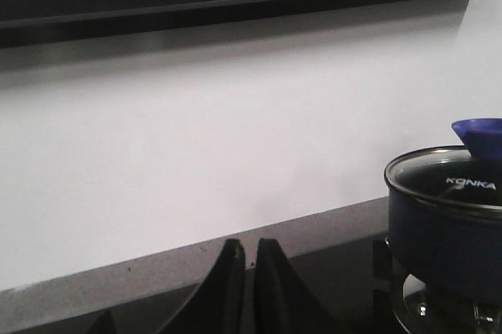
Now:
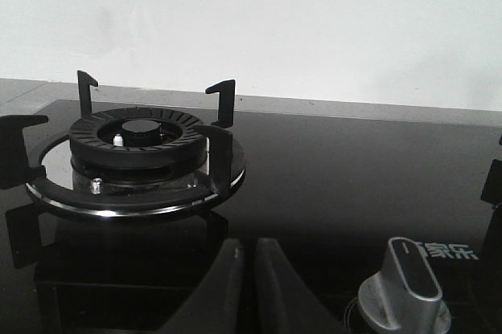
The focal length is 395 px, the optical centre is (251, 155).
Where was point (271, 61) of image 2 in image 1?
[158, 220]
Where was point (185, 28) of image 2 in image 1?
[54, 217]
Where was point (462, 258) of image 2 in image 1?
out of view
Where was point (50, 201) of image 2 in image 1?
out of view
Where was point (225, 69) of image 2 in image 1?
[111, 242]
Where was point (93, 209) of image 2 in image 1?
out of view
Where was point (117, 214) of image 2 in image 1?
out of view
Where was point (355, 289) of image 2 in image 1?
out of view
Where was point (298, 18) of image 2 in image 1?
[174, 175]
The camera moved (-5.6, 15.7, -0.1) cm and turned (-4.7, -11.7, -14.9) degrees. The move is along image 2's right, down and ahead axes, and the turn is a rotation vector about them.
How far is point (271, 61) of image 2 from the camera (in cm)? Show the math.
Match in image 1: (158, 220)
Lens distortion: small
Without the rotation = (158, 220) rotated by (4.7, 11.7, 14.9) degrees = (231, 171)
Parallax in y = 171 - 61 = 110 px
Pixels from centre = 171 - 155 = 16 px
Depth = (focal length * move down - pixels from centre * move ahead) / parallax = (395 * 15.7 - 16 * (-0.1)) / 110 = (6201.5 - (-1.6)) / 110 = 6203.1 / 110 = 56.4 cm
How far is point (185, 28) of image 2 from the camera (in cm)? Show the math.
Match in image 1: (54, 217)
Lens distortion: small
Without the rotation = (54, 217) rotated by (4.7, 11.7, 14.9) degrees = (142, 143)
Parallax in y = 143 - 28 = 115 px
Pixels from centre = 143 - 155 = -12 px
Depth = (focal length * move down - pixels from centre * move ahead) / parallax = (395 * 15.7 - (-12) * (-0.1)) / 115 = (6201.5 - 1.2) / 115 = 6200.3 / 115 = 53.9 cm
